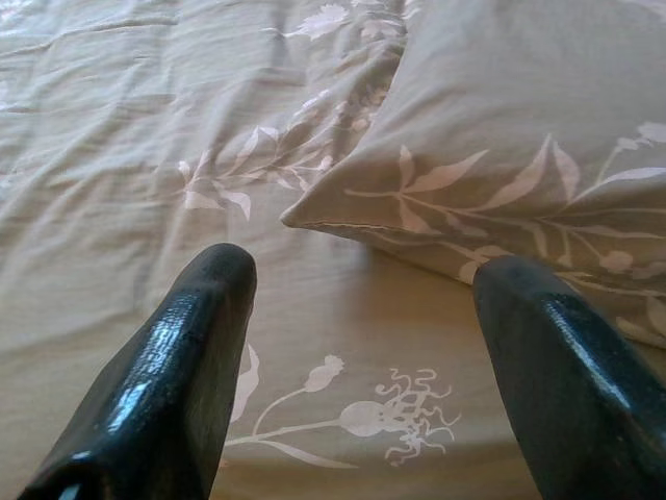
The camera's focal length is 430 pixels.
[request] what depth is point (636, 268) at
[mm] Roughly is fine.
[reply] 242 millimeters
[request] what is distance of point (202, 342) to the camera
[mm] Roughly is fine.
[reply] 65 millimeters
[request] How far off is point (155, 197) from whoever took this picture in mm? Roughly is fine.
[reply] 370 millimeters
[request] Is point (31, 346) nearer than 200 millimeters to the camera or not? Return a boolean.
[reply] false
[request] For this image, is the camera closer to point (607, 75) or not, when compared with point (439, 24)? Return a boolean.
[reply] true
[request] Report the depth value at point (359, 348). [mm] Roughly is fine.
[reply] 300 millimeters
[request] Say how far point (31, 346) is from point (359, 348). [mm] Roughly is fine.
[reply] 253 millimeters
[request] In three-dimensional space, how far apart are point (202, 342) and point (155, 197) in mm? Roughly is fine.
[reply] 342 millimeters
